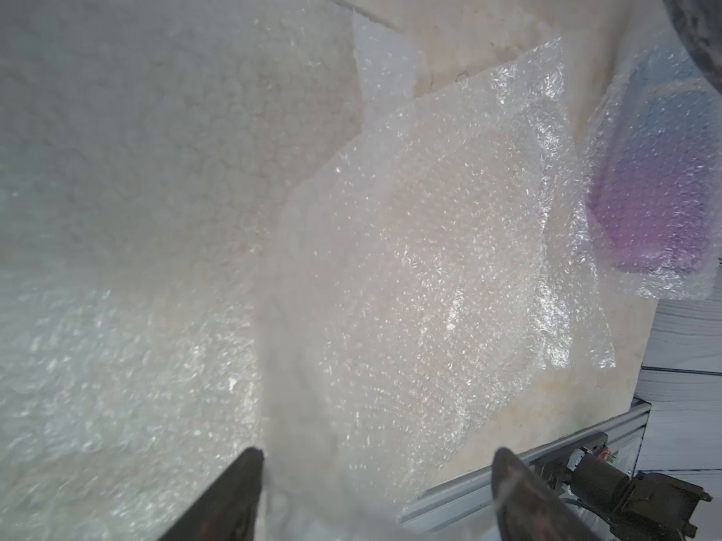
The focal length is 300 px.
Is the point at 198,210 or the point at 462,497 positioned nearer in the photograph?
the point at 198,210

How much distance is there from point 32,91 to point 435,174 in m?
0.222

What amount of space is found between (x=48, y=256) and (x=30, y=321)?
2.8 cm

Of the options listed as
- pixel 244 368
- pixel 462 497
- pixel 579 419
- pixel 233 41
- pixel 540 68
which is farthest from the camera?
pixel 579 419

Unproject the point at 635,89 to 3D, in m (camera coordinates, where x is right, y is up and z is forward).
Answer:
(0.267, 0.165, 0.296)

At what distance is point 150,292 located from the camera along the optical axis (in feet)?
0.518

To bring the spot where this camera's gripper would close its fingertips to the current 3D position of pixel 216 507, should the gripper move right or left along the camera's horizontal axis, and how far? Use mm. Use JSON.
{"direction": "left", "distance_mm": 33}

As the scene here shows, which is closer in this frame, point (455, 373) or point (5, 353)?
point (5, 353)

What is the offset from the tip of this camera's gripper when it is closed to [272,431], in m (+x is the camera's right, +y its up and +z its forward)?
(-0.060, -0.050, 0.108)

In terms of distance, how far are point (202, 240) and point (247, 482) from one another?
12.4cm

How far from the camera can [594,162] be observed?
1.080 feet

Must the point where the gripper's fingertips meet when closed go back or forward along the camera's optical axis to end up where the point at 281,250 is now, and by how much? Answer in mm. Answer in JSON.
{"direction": "forward", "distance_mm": 95}

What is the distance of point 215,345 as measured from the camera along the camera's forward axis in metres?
0.178

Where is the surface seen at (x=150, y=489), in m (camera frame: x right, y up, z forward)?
(-0.122, -0.119, 0.174)

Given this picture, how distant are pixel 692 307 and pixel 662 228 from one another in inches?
18.74

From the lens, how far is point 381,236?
21.8 centimetres

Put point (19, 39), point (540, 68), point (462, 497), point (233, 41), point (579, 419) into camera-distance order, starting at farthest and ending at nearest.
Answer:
point (579, 419) > point (462, 497) > point (540, 68) > point (233, 41) > point (19, 39)

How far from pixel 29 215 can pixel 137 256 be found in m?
0.041

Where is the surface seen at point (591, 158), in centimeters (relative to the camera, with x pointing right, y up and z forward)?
(25.2, 11.4, 33.2)

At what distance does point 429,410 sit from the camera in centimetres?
27.4

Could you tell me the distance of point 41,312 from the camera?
0.138m

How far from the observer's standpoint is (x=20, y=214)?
0.130 m

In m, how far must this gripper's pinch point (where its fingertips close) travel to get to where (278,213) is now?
0.133

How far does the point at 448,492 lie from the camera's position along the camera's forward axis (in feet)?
1.057

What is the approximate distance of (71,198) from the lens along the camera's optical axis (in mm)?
137

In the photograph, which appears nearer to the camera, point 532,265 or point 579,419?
point 532,265

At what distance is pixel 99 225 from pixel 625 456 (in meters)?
0.861
